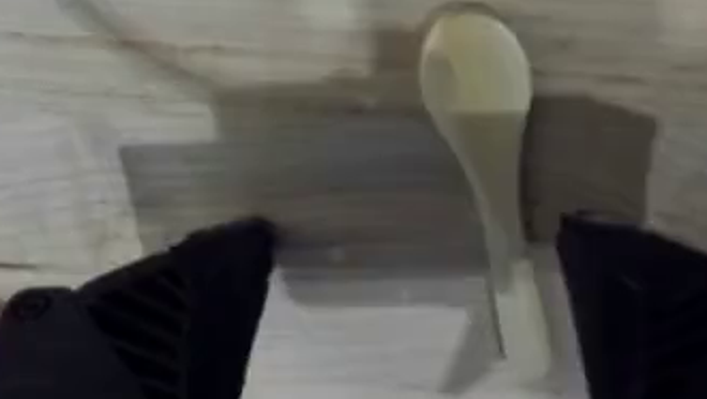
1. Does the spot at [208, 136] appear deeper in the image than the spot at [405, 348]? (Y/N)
N
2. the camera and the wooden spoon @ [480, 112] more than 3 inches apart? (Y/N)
Y
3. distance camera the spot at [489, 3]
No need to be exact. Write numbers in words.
seven inches
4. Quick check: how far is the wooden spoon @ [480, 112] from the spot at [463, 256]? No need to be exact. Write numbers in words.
two inches
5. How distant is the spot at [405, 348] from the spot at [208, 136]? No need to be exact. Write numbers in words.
three inches
